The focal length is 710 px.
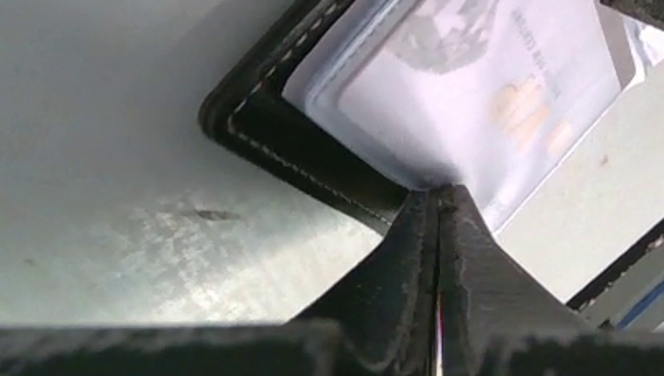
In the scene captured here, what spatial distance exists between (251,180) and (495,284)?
0.05m

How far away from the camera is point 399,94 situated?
115 millimetres

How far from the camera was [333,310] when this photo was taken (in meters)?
0.09

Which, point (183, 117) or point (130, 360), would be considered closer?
point (130, 360)

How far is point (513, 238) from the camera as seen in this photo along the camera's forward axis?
207 mm

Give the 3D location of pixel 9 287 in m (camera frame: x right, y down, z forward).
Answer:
(-0.045, 0.014, 0.110)

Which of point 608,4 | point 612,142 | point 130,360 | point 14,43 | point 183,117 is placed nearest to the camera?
point 130,360

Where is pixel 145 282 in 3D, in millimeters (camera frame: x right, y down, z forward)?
(-30, 15, 126)

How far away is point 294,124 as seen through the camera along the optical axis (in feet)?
0.37

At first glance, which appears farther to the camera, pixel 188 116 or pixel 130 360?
pixel 188 116

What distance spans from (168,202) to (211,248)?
1.7 centimetres

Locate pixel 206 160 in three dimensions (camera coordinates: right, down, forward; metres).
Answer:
(-0.019, -0.005, 0.115)

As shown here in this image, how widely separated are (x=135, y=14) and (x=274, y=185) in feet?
0.15

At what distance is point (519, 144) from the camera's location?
147 mm

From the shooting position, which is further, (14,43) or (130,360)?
(14,43)

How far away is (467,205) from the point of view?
0.13 meters

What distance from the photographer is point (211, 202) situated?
0.399ft

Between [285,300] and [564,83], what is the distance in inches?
2.92

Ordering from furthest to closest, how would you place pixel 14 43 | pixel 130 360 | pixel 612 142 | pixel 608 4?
pixel 612 142
pixel 608 4
pixel 14 43
pixel 130 360

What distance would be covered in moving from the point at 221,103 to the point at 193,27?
13 millimetres

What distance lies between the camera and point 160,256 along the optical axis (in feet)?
0.41

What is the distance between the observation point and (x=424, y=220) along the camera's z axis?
0.12 meters

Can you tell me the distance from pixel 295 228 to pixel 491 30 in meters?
0.05
